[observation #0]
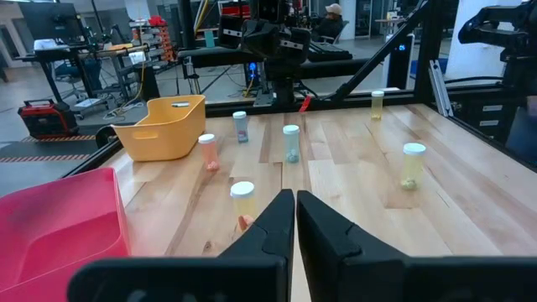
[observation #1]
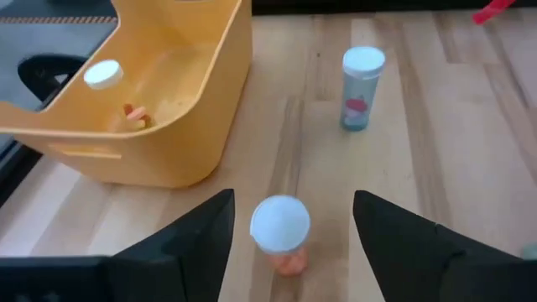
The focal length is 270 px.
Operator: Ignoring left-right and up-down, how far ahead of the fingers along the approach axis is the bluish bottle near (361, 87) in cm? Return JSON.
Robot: {"result_cm": 9.0}
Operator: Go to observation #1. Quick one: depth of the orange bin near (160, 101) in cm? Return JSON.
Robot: {"result_cm": 26.6}
